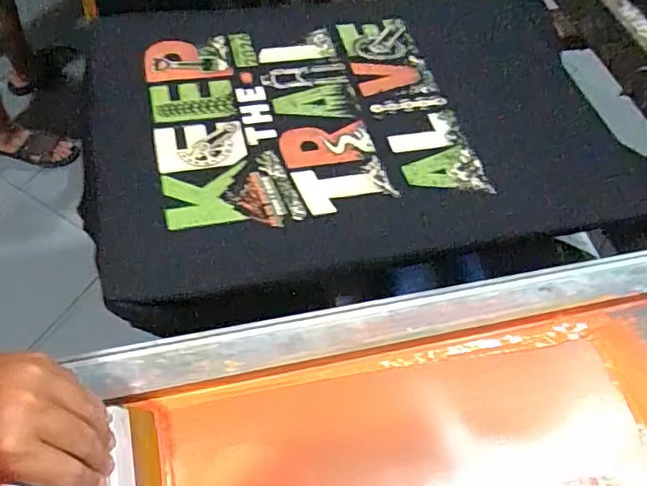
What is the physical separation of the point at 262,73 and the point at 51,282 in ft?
3.885

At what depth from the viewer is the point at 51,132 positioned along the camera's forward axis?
5.182 feet

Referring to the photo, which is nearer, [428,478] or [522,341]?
[428,478]

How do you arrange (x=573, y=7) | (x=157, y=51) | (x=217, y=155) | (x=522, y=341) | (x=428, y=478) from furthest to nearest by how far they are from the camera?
(x=573, y=7), (x=157, y=51), (x=217, y=155), (x=522, y=341), (x=428, y=478)

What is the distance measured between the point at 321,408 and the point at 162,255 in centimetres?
20.2

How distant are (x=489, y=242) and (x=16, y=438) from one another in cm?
45.9

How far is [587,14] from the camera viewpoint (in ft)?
2.513

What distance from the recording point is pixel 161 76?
61.4cm

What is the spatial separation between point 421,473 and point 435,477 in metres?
0.011

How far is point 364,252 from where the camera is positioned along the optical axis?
1.767 feet

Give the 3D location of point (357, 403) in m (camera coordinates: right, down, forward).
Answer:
(0.028, 0.136, 0.460)

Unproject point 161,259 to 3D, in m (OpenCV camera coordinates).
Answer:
(-0.153, 0.015, 0.493)

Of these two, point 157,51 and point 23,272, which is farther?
point 23,272

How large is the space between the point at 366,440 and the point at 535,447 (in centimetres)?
13.8

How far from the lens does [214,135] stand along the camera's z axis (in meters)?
0.577

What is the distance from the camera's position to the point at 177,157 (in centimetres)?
55.8

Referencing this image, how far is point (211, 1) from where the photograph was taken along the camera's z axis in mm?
827

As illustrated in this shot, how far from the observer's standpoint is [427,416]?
461mm

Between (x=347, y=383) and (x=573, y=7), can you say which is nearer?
(x=347, y=383)

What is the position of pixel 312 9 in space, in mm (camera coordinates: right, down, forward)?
(-19, -391, 886)

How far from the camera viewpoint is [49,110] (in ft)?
5.088

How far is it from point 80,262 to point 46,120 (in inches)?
17.94

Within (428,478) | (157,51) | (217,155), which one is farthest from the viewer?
(157,51)
